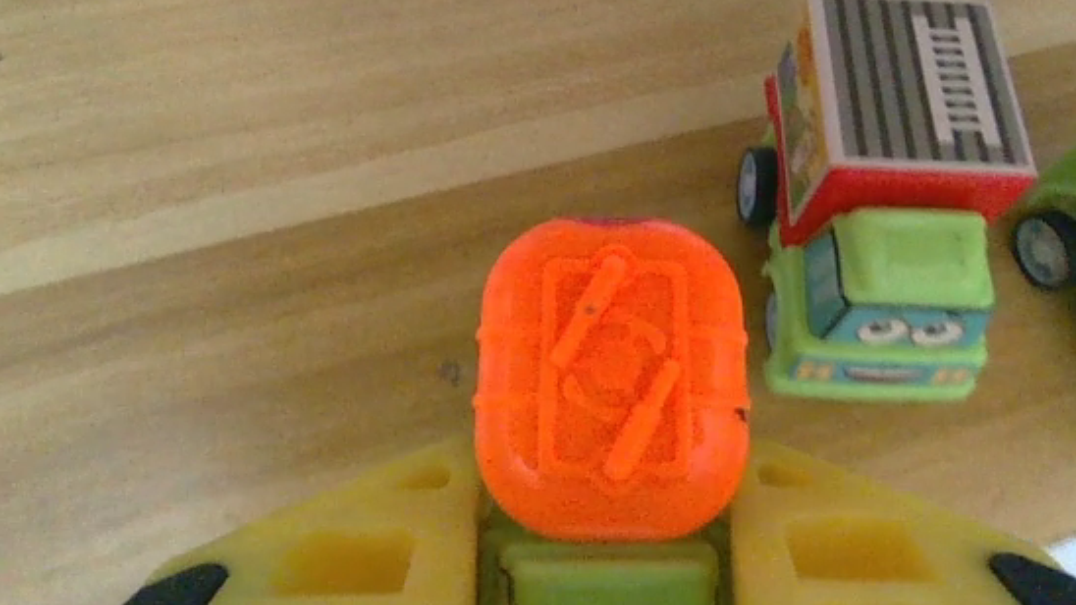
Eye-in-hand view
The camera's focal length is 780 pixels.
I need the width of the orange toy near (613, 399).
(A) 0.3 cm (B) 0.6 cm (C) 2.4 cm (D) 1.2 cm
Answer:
(C) 2.4 cm
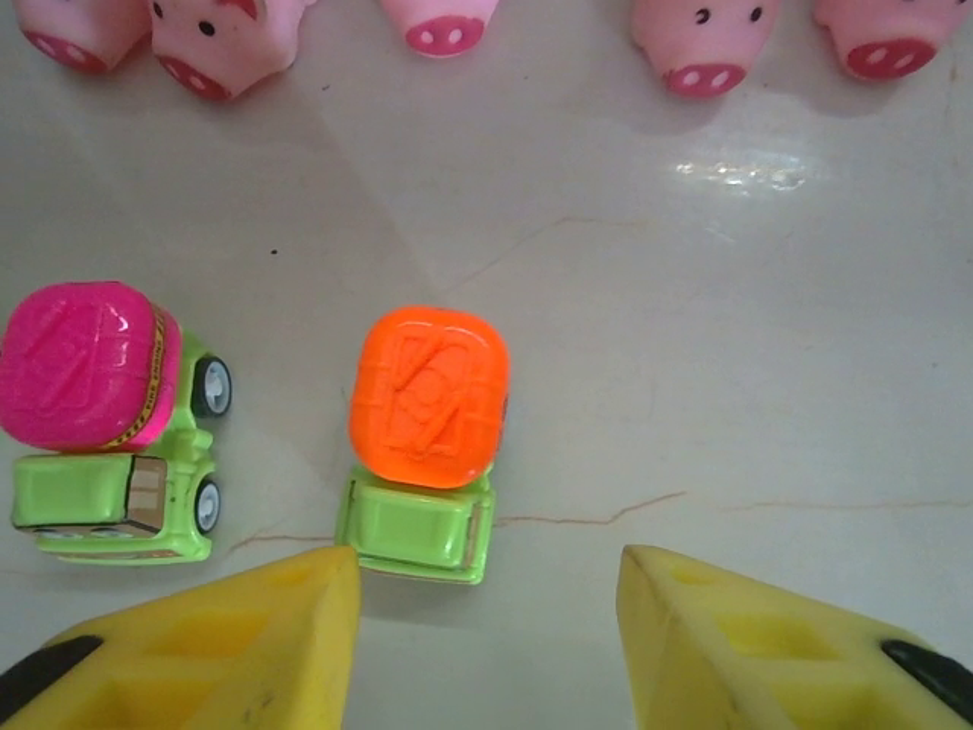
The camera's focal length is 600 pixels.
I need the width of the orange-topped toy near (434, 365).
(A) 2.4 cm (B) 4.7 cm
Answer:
(A) 2.4 cm
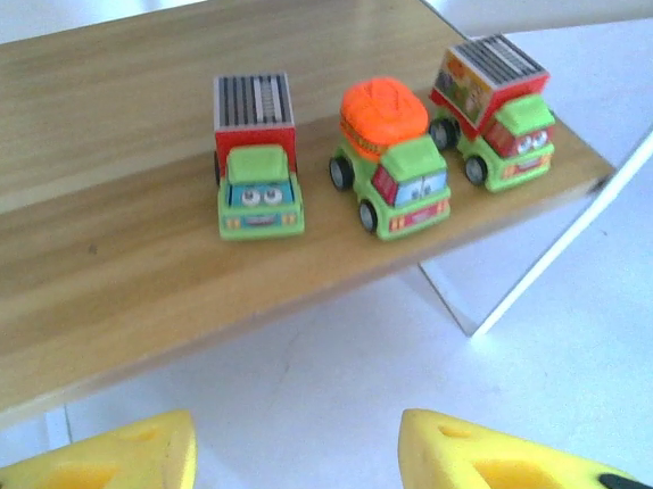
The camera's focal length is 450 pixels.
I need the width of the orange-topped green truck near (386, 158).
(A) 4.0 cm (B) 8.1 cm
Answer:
(A) 4.0 cm
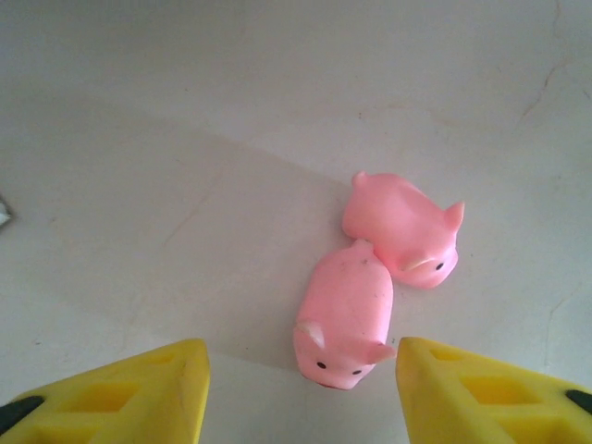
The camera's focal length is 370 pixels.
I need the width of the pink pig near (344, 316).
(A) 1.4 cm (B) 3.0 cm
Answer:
(B) 3.0 cm
